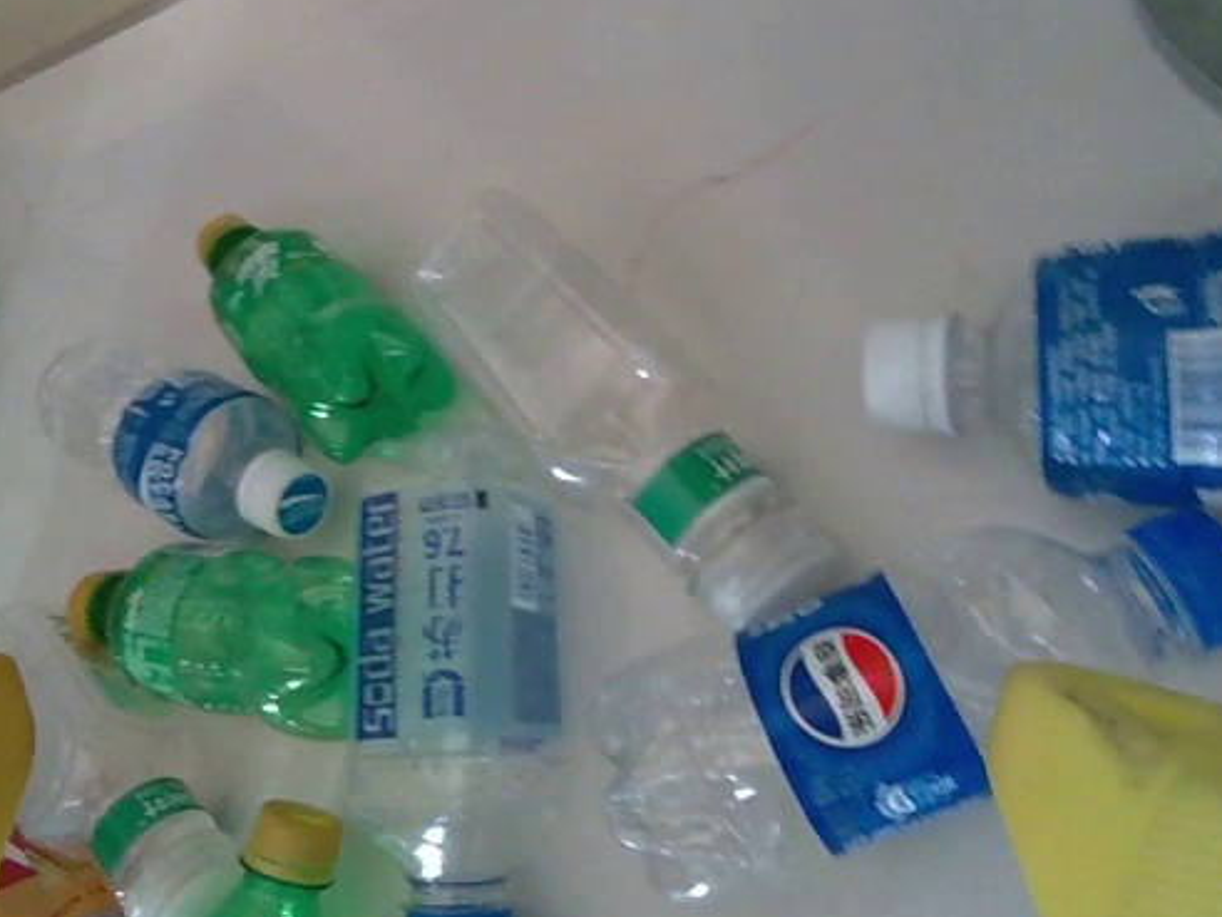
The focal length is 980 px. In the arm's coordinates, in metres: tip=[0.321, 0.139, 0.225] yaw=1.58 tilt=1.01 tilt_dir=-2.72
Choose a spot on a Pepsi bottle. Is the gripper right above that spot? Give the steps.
Pepsi bottle: pixel (825, 719)
Where the gripper would land: (886, 762)
Gap right in the picture ≈ -0.011 m
Gap up in the picture ≈ 0.009 m
Picture right, in the arm's axes = (cos(yaw), sin(yaw)) = (cos(1.58), sin(1.58)) = (-0.009, 1.000)
Picture up, in the arm's axes = (-sin(yaw), cos(yaw)) = (-1.000, -0.009)
Move = gap right × picture right + gap up × picture up = -0.011 × (-0.009, 1.000) + 0.009 × (-1.000, -0.009) = (-0.009, -0.011) m
Goal = tip + move = (0.321, 0.139) + (-0.009, -0.011) = (0.312, 0.128) m
Distance to move = √((-0.009)² + (-0.011)²) = 0.014 m
Lined up (within 0.02 m)? 0.014 < 0.02, so yes
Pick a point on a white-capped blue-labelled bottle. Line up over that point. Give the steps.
White-capped blue-labelled bottle: pixel (1123, 371)
Where the gripper would land: (886, 762)
Gap right in the picture ≈ 0.063 m
Gap up in the picture ≈ 0.077 m
Picture right, in the arm's axes = (cos(yaw), sin(yaw)) = (cos(1.58), sin(1.58)) = (-0.009, 1.000)
Picture up, in the arm's axes = (-sin(yaw), cos(yaw)) = (-1.000, -0.009)
Move = gap right × picture right + gap up × picture up = 0.063 × (-0.009, 1.000) + 0.077 × (-1.000, -0.009) = (-0.078, 0.062) m
Goal = tip + move = (0.321, 0.139) + (-0.078, 0.062) = (0.243, 0.201) m
Distance to move = √((-0.078)² + 0.062²) = 0.100 m
Lined up already (within 0.02 m)? 0.100 ≥ 0.02, so no
